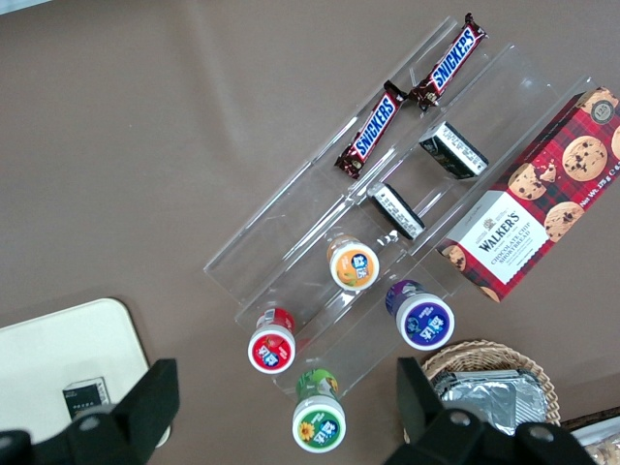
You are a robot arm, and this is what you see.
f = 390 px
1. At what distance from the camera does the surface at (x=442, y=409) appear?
4.1 in
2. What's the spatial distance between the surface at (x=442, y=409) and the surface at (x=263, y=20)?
22.0 in
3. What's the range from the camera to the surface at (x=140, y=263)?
22.2 in
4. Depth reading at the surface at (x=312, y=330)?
22.5 in
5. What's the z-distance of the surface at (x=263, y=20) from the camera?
21.1 in
